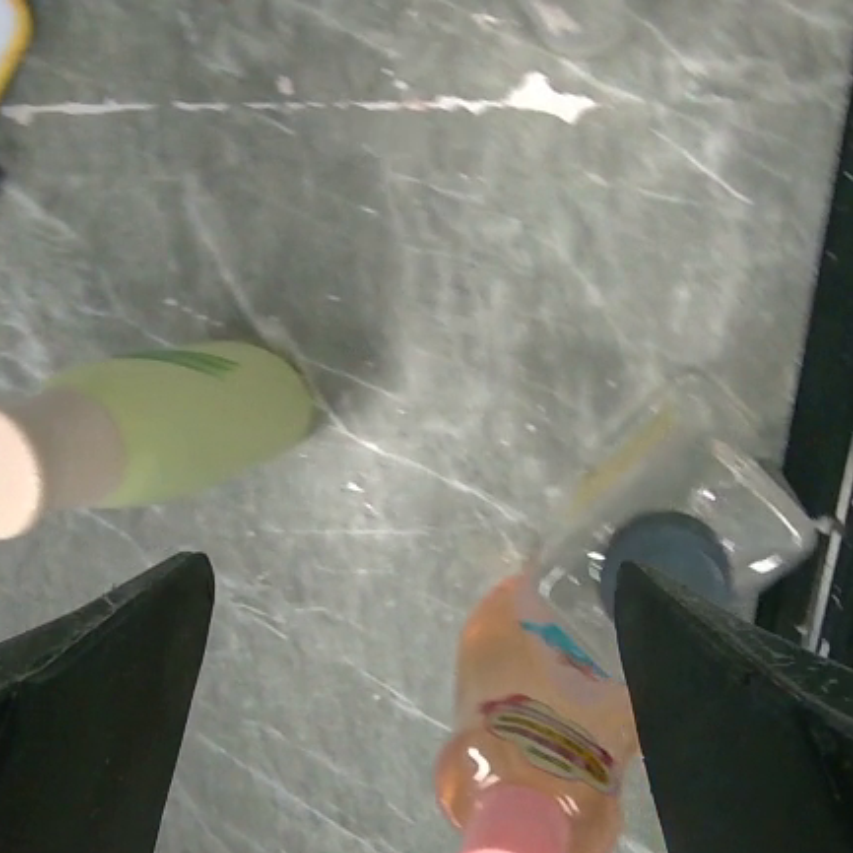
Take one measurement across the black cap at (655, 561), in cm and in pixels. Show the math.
Physical size ≈ 3.1 cm
Opposite edges: (603, 566), (725, 556)
Size in the image = sqrt((725 - 603)^2 + (566 - 556)^2) = 122 px
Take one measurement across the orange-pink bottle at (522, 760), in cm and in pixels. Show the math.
Physical size ≈ 5.7 cm
Opposite edges: (446, 746), (619, 779)
Size in the image = sqrt((619 - 446)^2 + (779 - 746)^2) = 176 px
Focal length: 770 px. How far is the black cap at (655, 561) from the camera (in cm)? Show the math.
Depth = focal length * physical size / size in the image = 770 * 3.1 / 122 = 19.6 cm
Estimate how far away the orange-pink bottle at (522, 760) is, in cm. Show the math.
Depth = focal length * physical size / size in the image = 770 * 5.7 / 176 = 24.9 cm
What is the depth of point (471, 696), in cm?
27.7
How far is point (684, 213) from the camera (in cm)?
34.3
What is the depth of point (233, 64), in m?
0.386
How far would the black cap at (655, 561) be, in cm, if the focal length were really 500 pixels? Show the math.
Depth = focal length * physical size / size in the image = 500 * 3.1 / 122 = 12.7 cm
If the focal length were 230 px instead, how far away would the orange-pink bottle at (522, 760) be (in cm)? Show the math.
Depth = focal length * physical size / size in the image = 230 * 5.7 / 176 = 7.4 cm
